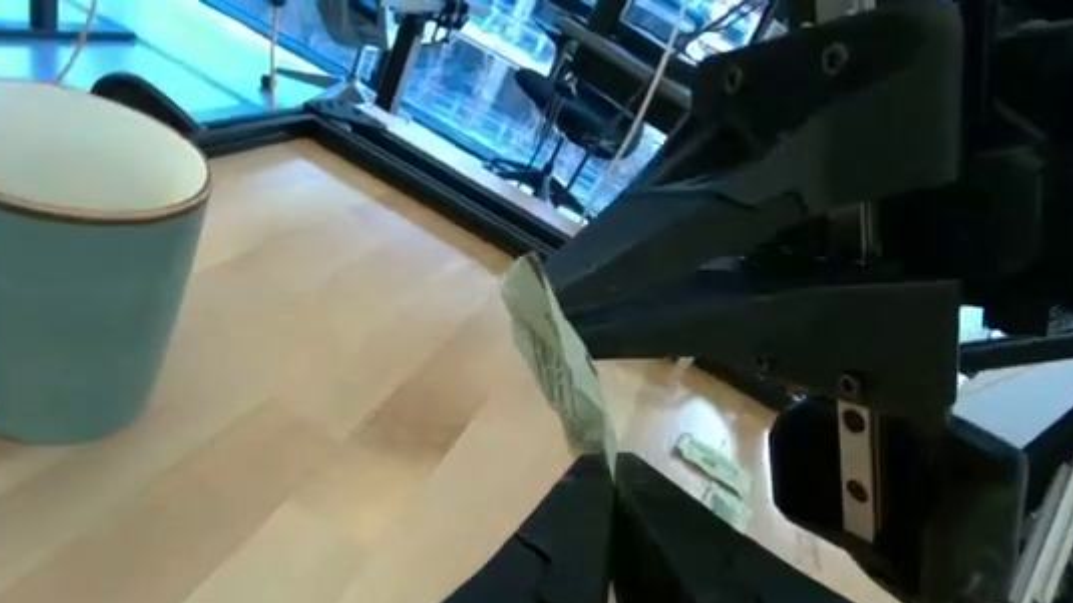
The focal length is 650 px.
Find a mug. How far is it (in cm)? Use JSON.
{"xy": [53, 189], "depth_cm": 20.8}
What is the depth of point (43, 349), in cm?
23.6
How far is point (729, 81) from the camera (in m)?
0.14
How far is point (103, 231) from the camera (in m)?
0.21
